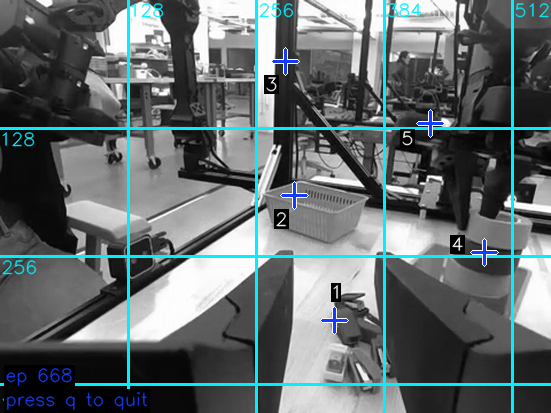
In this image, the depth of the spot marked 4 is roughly 32.4 centimeters.
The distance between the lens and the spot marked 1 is 39.4 centimeters.
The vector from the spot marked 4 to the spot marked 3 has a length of 56.9 centimeters.
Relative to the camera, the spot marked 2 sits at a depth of 72.8 centimeters.
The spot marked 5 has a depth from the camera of 33.9 centimeters.
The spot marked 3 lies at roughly 75.2 centimeters from the camera.
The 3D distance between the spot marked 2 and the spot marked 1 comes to 36.4 centimeters.
